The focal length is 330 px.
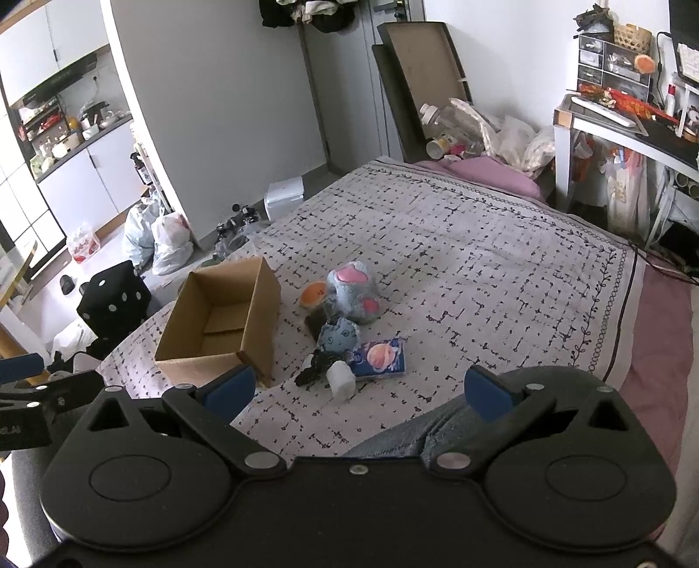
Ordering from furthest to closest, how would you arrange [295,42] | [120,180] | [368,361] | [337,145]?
[120,180]
[337,145]
[295,42]
[368,361]

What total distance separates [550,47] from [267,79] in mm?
1293

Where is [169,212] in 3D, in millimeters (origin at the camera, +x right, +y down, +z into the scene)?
(-982, -392, 1459)

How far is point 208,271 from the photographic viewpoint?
1.735 feet

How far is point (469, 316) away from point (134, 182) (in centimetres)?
260.6

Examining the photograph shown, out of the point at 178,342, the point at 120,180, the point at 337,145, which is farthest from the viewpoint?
the point at 120,180

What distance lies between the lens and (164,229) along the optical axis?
1350mm

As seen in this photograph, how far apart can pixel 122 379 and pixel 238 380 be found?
22.56 inches

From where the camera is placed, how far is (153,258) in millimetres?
1526

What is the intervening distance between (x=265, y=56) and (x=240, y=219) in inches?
33.59

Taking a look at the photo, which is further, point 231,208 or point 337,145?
point 337,145

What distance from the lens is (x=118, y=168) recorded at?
1.847 m

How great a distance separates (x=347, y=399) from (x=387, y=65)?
892mm

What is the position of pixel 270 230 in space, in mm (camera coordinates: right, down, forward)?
(-204, -134, 725)

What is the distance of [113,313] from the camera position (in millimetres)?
1061

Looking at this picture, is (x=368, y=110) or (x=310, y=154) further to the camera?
(x=310, y=154)

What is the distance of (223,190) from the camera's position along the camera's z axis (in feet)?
4.878

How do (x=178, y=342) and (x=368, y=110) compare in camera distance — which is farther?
(x=368, y=110)

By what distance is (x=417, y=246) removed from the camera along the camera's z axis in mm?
605

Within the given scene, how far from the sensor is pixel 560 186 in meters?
0.731

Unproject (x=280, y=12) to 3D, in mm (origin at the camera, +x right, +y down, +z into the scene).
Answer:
(-357, -1257, 1060)

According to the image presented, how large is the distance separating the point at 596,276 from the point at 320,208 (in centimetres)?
60.7

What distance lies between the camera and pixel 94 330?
109.3cm
